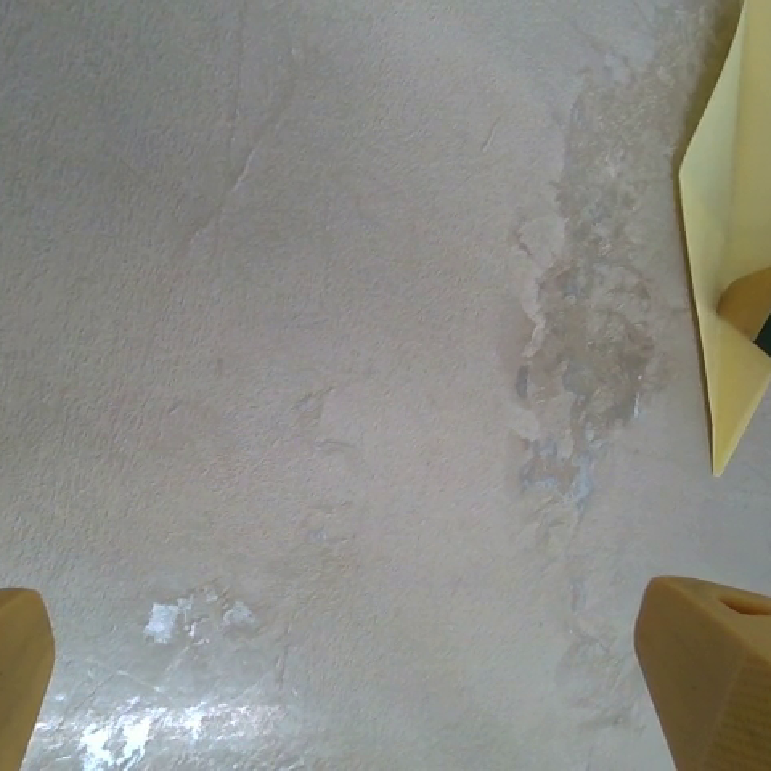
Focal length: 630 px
Along the direction of approach, how far does the pale yellow paper at (765, 177) lie ahead of the tips? Give it in centimeters. Number only.
21.9

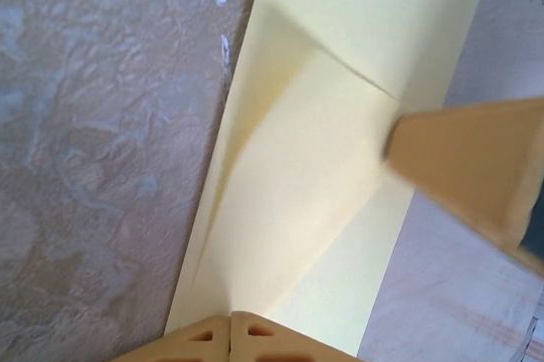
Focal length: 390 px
Along the direction of approach, how far does the pale yellow paper at (361, 20) lie ahead of the tips? Give it in centimeters. Number only.
3.2

